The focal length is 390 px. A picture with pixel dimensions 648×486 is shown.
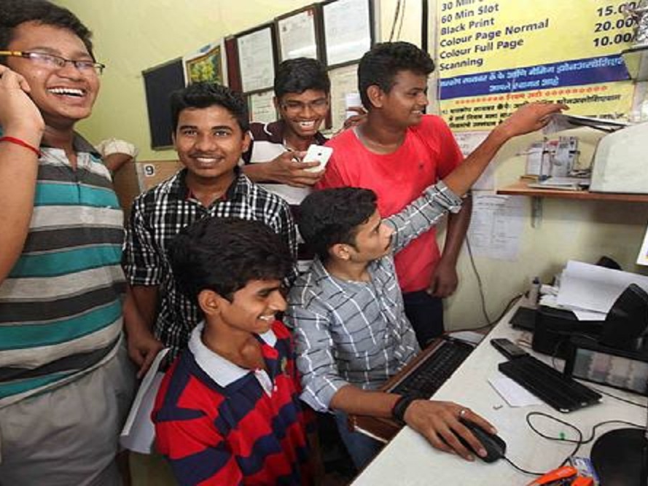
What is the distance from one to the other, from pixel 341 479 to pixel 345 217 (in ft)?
3.59

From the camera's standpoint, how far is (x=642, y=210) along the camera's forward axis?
137 cm

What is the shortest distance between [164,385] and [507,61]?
61.9 inches

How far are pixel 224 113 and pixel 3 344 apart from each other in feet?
2.79

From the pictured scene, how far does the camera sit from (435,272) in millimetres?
1666

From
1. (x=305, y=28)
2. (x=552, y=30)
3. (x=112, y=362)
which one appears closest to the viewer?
(x=112, y=362)

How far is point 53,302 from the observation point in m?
0.91

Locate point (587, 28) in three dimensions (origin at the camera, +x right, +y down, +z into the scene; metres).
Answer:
(0.87, -0.71, 1.31)

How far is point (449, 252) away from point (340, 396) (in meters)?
0.91

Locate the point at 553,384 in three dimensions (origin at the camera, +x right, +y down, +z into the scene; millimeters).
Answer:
(581, 358, 1007)

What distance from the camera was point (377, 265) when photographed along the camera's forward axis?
1319 millimetres

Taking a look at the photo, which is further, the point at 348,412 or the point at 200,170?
the point at 200,170

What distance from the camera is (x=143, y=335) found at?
132cm

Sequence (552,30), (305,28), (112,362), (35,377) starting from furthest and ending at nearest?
(305,28) > (552,30) > (112,362) > (35,377)

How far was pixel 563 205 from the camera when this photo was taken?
1513 mm

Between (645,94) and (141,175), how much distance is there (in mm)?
2412

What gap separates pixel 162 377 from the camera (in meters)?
1.16

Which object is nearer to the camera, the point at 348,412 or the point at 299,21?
the point at 348,412

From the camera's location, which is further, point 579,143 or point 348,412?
point 579,143

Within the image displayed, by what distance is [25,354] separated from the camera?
0.89 m

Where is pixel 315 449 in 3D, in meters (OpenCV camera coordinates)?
(-0.03, 0.64, 1.23)

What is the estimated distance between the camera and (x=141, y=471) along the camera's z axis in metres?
1.82

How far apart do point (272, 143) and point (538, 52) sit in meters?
1.07
